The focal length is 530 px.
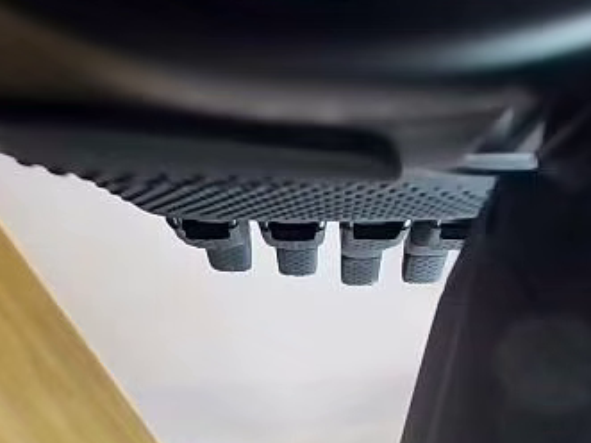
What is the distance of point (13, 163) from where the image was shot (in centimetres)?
23.0

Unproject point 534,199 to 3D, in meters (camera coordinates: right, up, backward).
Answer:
(0.025, 0.002, -0.054)

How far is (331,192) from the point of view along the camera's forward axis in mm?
78

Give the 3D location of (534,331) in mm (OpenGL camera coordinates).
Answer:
(24, -11, -51)

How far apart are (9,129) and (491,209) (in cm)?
5.4

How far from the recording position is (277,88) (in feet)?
0.184

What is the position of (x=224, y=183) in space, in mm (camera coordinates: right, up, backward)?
(-10, 5, -79)

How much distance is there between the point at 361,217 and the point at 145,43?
4.7cm

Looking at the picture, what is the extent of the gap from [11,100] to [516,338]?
0.058m

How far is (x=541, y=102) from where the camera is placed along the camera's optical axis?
0.051 m

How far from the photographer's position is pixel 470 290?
0.059 meters

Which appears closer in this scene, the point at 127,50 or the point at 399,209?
the point at 127,50

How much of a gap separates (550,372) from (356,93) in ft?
0.110

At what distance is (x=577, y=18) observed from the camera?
46 mm

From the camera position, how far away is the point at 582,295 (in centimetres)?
4.9

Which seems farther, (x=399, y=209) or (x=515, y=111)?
(x=399, y=209)

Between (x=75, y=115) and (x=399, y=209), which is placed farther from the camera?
(x=399, y=209)

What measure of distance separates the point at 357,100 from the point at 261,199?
33 millimetres

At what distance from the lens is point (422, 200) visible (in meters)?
0.078

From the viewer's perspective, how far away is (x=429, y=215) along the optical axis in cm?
8.5
